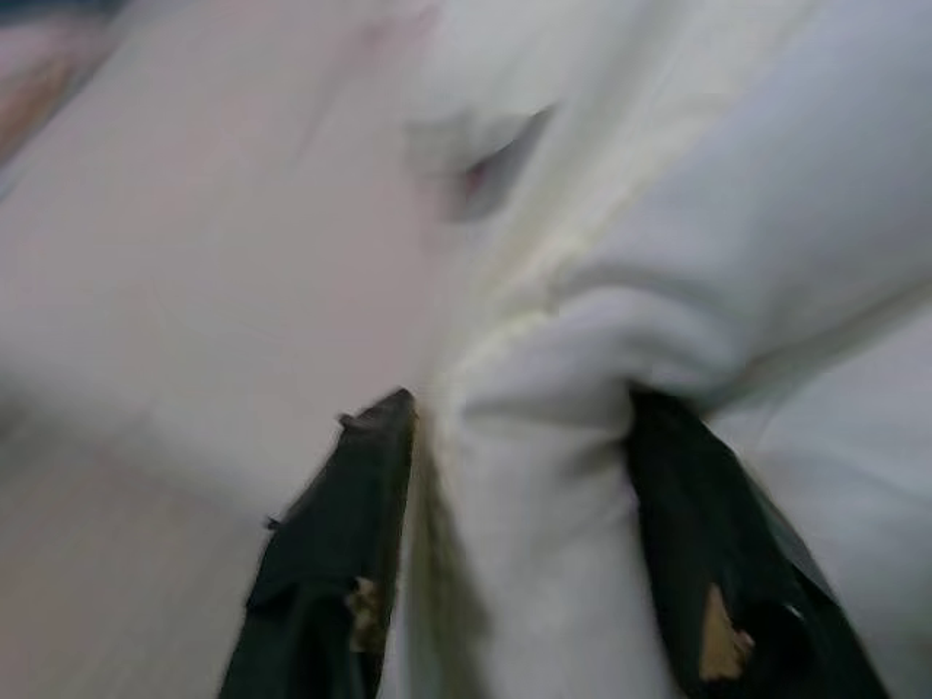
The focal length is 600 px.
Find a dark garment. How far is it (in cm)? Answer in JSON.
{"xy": [322, 597], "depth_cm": 6.6}
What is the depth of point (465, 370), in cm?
9.1
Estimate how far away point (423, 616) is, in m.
0.09
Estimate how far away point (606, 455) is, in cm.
8.7
